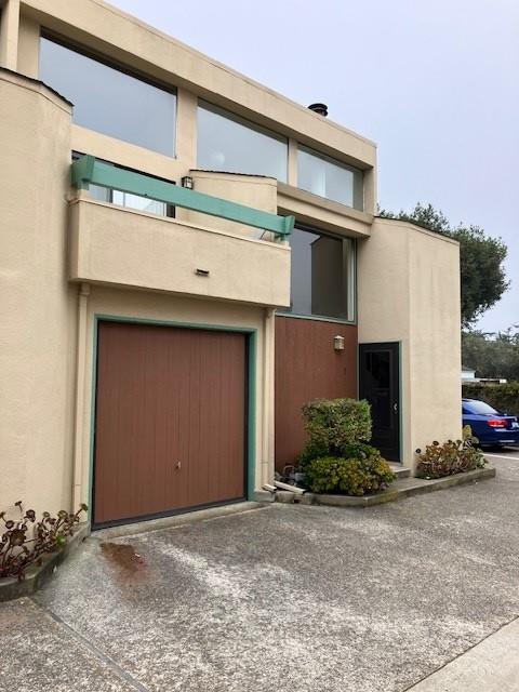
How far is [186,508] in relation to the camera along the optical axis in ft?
21.0

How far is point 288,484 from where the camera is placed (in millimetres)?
7492

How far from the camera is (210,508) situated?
6613 millimetres

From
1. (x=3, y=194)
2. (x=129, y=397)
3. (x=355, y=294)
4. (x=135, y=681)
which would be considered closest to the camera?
(x=135, y=681)

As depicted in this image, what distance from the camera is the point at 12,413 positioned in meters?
4.46

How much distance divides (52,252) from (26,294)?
0.65 meters

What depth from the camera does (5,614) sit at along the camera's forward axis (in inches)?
146

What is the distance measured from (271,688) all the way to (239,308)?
488 centimetres

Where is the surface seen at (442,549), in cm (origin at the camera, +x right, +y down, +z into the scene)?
(196, 218, 548)

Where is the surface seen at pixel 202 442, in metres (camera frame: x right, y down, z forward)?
(-0.73, 1.25, 6.64)

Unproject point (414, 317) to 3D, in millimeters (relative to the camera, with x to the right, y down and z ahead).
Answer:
(2852, -527, 9438)

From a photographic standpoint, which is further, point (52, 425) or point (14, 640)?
point (52, 425)

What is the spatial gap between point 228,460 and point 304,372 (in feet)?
8.66

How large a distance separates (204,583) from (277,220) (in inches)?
195

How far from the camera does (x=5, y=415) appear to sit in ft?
14.5

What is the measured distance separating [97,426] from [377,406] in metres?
5.73

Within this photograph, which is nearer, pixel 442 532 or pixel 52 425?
pixel 52 425

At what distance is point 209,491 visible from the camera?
6.68 m

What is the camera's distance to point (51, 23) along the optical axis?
6496mm

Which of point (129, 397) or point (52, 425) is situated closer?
point (52, 425)

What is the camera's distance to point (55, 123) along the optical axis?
5.02 metres

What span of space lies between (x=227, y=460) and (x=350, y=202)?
244 inches

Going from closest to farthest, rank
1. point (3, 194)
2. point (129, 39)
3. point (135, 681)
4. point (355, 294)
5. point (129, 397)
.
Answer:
point (135, 681) < point (3, 194) < point (129, 397) < point (129, 39) < point (355, 294)
